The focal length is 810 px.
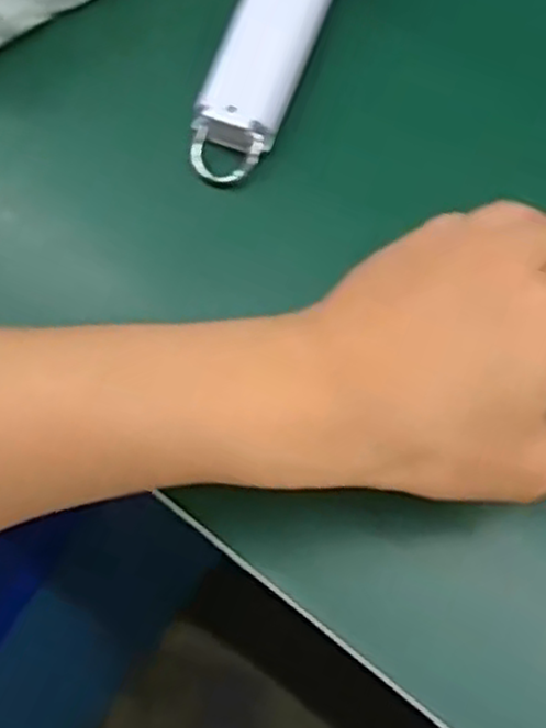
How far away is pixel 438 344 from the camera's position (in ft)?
0.897

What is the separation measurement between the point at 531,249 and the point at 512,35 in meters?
0.331

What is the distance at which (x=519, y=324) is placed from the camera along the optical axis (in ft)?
0.896

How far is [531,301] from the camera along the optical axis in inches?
10.82

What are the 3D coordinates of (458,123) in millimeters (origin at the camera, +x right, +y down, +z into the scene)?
(135, -175, 562)

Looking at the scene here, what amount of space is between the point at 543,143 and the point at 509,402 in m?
0.346

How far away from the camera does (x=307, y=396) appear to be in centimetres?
27.6

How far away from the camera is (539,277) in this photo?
0.278 meters

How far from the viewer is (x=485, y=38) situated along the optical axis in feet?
1.795

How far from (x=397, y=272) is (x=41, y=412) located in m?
0.132

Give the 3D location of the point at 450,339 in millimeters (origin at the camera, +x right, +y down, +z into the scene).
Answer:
(61, -9, 273)

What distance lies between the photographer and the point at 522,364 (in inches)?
10.74

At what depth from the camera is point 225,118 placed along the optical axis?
0.391 m

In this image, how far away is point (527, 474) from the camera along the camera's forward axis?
0.280 m

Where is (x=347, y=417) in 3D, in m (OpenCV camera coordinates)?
(0.026, 0.017, 0.277)

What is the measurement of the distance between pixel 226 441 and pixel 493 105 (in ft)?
1.273
